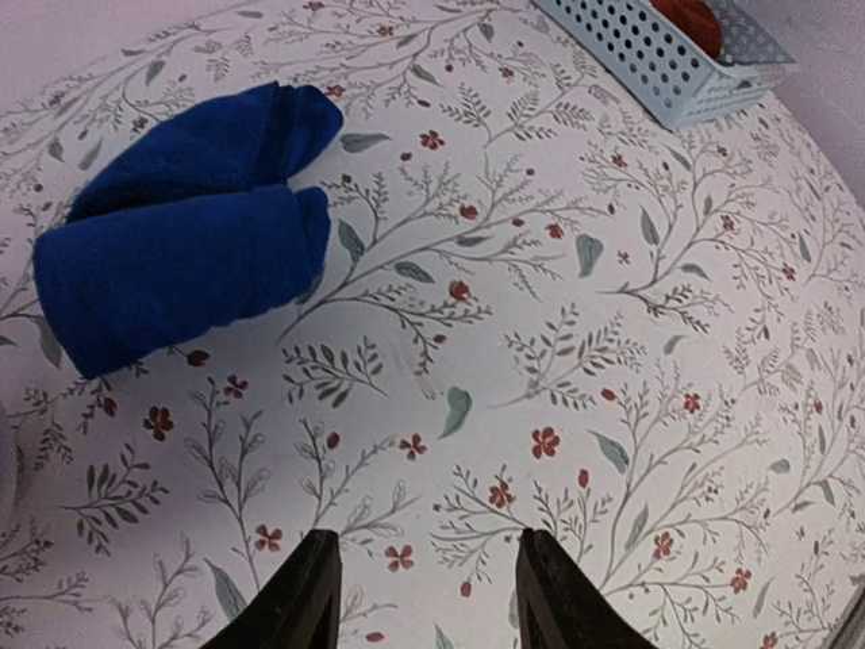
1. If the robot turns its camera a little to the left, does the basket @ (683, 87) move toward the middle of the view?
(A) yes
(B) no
B
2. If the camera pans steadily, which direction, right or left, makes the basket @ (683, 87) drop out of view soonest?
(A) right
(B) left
B
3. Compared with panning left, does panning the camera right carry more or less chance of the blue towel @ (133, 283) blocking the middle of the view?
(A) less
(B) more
A
